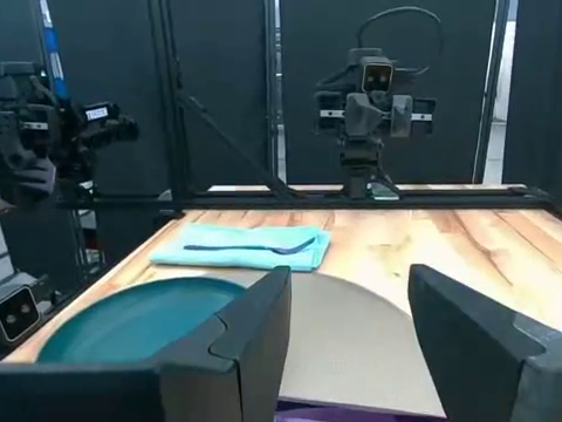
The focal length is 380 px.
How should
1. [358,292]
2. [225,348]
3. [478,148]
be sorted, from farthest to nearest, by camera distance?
[478,148] > [358,292] > [225,348]

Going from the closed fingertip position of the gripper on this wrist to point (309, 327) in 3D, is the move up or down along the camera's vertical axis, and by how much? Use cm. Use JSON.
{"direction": "down", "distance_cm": 10.5}

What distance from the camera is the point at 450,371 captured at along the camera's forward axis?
0.255 feet

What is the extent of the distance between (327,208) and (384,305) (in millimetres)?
366

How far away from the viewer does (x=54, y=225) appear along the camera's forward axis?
2047 mm

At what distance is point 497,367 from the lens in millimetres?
61

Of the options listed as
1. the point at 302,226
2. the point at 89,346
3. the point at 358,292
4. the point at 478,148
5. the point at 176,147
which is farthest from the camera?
the point at 478,148

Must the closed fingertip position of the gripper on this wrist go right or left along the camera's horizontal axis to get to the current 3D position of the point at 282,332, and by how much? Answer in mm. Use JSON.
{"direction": "left", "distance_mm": 19}

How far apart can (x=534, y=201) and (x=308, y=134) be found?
91.0cm

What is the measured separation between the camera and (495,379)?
0.061 metres

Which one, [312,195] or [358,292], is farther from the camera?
[312,195]

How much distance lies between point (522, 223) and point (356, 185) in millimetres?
310

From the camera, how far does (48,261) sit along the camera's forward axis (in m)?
2.146

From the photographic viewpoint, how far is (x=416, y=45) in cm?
133.5

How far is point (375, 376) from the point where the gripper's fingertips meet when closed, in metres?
0.262

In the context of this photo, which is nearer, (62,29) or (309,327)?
(309,327)

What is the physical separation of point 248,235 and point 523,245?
435mm

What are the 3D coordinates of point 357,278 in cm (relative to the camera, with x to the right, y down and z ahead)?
(10.2, 8.9, 49.4)

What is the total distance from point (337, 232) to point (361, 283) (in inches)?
6.89

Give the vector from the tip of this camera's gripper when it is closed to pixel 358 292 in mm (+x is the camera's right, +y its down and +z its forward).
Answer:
(77, 81, 354)

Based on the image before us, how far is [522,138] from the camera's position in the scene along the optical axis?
1.275 metres

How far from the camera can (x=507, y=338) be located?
0.198ft

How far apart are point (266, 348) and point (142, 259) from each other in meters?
0.562

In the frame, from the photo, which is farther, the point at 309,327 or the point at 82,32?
the point at 82,32

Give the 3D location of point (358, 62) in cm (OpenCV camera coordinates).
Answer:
(12.8, -24.1, 61.0)

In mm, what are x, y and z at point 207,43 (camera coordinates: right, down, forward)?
(-270, -622, 1441)

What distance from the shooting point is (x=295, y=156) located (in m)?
1.530
